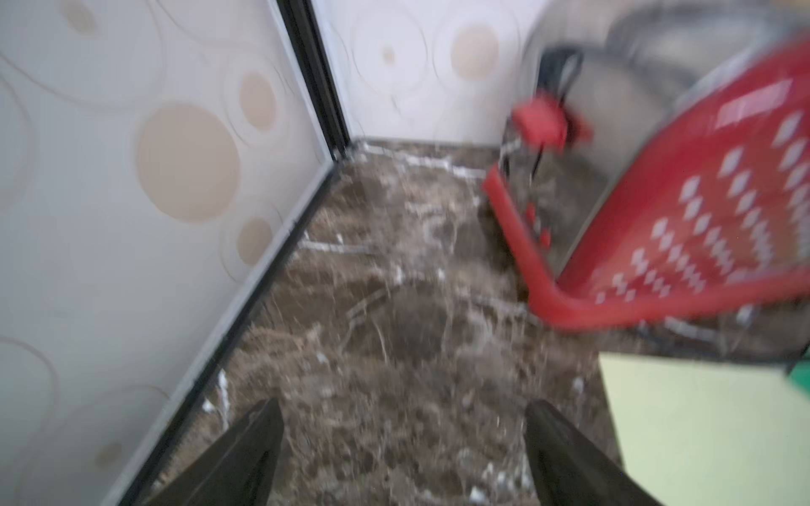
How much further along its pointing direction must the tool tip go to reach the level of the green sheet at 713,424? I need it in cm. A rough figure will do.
around 6 cm
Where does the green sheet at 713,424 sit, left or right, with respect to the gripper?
right
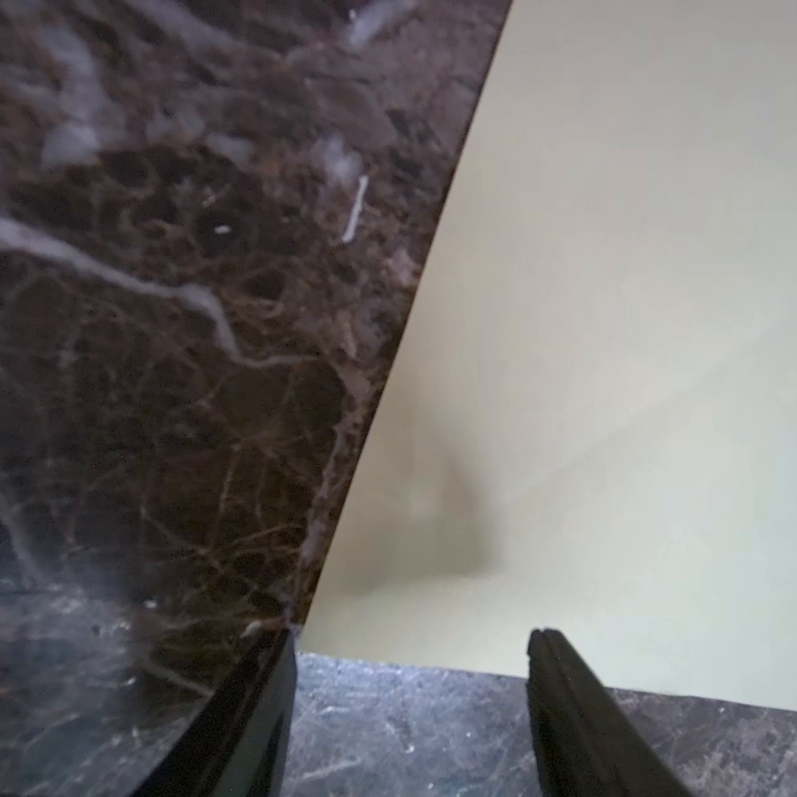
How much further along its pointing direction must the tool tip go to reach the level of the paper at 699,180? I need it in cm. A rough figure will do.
around 6 cm
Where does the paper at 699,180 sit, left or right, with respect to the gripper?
right
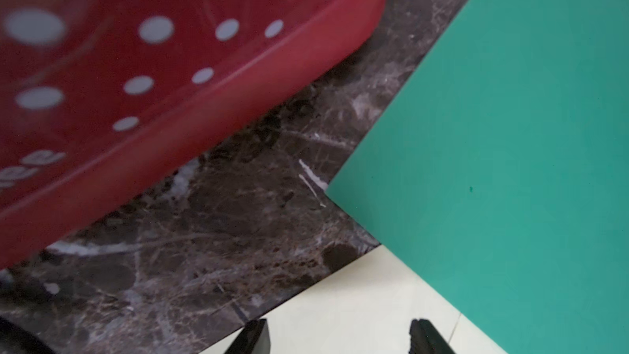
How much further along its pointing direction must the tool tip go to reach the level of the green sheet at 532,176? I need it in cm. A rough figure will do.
around 6 cm
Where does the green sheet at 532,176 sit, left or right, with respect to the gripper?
right
